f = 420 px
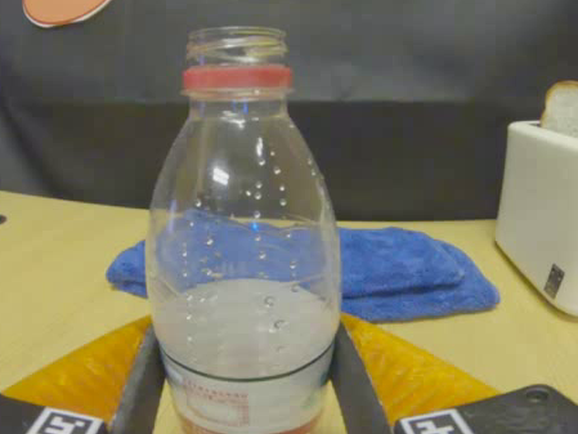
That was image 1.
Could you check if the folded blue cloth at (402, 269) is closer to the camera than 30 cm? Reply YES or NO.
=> NO.
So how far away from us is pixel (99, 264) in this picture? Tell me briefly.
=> It's about 44.9 cm away.
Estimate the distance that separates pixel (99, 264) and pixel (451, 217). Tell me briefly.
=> Around 46.0 cm, point to point.
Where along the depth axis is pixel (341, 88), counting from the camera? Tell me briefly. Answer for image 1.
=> Pixel (341, 88) sits about 48.3 cm away.
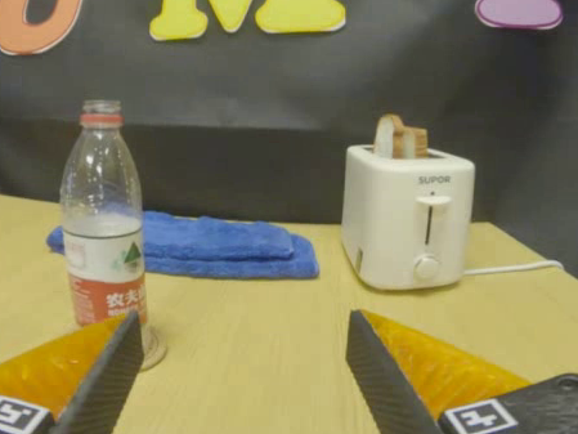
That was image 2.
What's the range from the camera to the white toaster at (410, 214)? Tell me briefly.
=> Its depth is about 43.3 cm.
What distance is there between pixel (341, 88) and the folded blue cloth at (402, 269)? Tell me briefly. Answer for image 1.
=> Close to 26.0 cm.
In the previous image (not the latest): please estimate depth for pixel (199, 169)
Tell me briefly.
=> It's 10.8 cm away.
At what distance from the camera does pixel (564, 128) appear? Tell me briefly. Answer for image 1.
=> 34.6 cm, roughly.
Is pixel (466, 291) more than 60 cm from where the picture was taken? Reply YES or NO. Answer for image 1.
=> NO.
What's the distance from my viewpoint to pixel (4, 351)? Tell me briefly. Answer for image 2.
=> I'd say 28.2 cm.
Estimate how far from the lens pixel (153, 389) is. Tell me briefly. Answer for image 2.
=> Pixel (153, 389) sits about 28.6 cm away.
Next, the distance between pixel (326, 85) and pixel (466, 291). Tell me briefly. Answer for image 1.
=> Around 31.9 cm, point to point.
